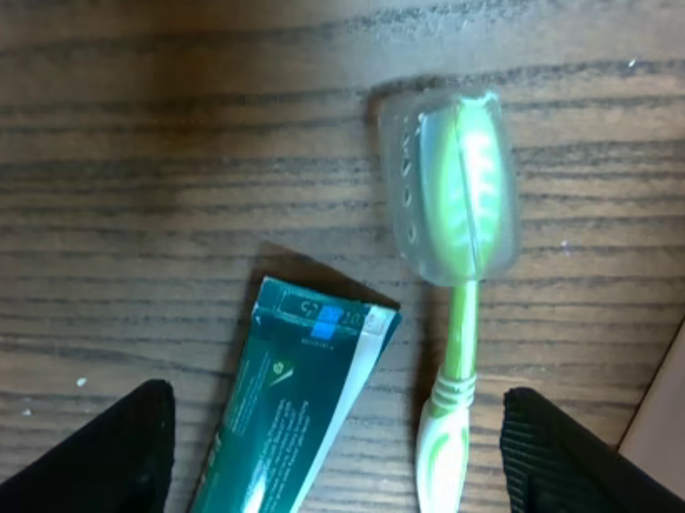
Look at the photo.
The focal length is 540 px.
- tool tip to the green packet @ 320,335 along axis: 0.9 in
